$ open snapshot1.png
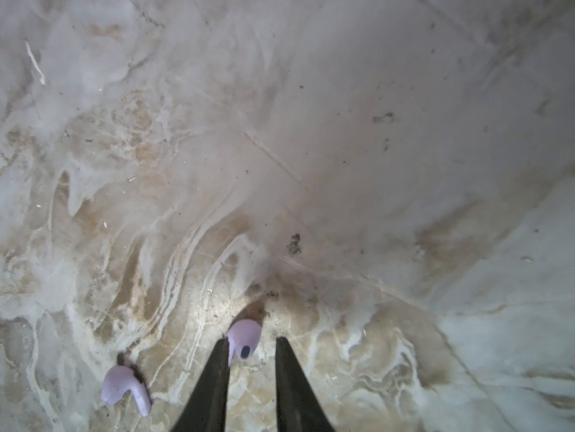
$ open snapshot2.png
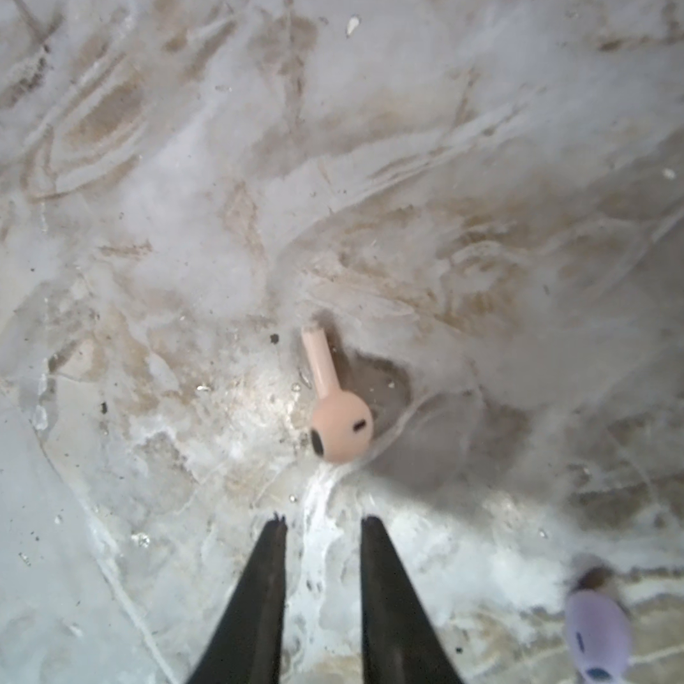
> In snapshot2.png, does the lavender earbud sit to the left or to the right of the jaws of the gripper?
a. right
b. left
a
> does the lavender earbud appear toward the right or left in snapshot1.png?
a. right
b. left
b
